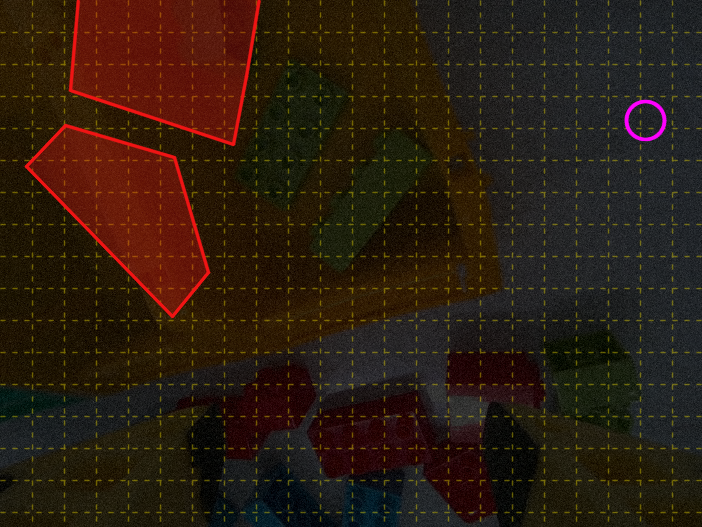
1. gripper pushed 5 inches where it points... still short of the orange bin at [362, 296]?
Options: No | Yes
No
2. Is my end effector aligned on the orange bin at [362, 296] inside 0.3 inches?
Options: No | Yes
No
